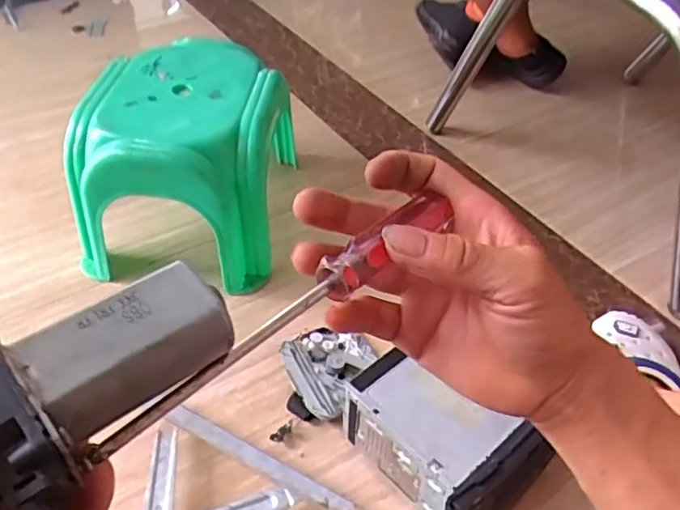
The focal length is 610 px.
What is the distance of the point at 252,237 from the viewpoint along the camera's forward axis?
832 mm

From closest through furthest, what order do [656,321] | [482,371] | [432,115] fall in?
[482,371], [656,321], [432,115]

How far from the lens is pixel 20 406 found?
175 mm

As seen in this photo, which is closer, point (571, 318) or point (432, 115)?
point (571, 318)

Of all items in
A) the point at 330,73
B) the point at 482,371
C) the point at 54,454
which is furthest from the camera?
the point at 330,73

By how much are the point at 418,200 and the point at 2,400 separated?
0.206 metres

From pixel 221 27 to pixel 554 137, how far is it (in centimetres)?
73.2

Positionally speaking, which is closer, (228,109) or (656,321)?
(228,109)

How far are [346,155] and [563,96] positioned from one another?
0.507 m

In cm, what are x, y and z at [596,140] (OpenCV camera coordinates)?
(52.5, -23.5, 124.5)

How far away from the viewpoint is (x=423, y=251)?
0.886 ft

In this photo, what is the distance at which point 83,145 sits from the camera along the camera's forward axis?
76.6 cm

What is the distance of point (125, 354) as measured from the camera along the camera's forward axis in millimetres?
192

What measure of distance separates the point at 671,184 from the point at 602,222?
0.319 metres

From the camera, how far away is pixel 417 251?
0.270 m

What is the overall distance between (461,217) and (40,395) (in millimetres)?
205

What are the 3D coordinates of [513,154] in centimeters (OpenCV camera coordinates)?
(32.6, -18.9, 114.2)

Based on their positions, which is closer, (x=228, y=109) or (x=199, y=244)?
(x=228, y=109)

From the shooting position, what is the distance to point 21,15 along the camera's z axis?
130.1 cm

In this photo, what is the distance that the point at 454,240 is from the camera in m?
0.271

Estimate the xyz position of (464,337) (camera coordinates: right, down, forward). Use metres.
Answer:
(0.063, 0.042, 0.308)

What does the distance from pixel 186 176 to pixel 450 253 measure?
0.525 metres

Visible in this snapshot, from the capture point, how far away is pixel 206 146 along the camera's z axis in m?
0.754
